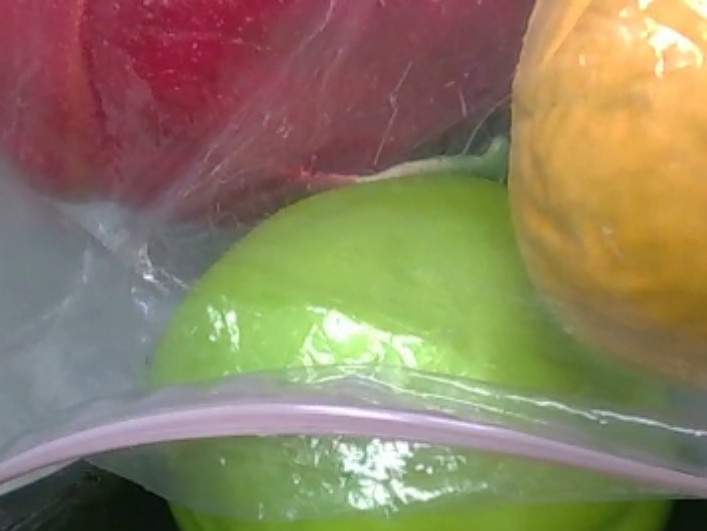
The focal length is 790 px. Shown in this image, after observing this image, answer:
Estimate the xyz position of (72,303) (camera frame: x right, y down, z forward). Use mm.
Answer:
(-61, 9, 179)

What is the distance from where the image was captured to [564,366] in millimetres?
96

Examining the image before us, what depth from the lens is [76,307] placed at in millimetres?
179

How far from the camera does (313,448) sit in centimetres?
9.5

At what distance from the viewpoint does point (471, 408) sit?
93 millimetres

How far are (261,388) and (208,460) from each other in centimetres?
1.2

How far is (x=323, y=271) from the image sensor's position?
10.2 centimetres

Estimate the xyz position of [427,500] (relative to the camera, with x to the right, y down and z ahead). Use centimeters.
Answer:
(0.9, 2.8, 9.2)

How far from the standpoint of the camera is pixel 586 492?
3.65 inches

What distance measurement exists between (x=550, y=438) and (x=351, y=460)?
0.024 metres

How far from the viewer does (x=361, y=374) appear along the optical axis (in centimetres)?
9.5

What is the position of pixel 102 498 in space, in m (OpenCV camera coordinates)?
(-0.034, 0.032, 0.109)

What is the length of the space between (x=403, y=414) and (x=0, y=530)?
48 mm

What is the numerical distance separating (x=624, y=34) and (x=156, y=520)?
10.0cm

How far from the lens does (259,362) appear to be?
0.325ft

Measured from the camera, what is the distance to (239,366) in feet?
0.329
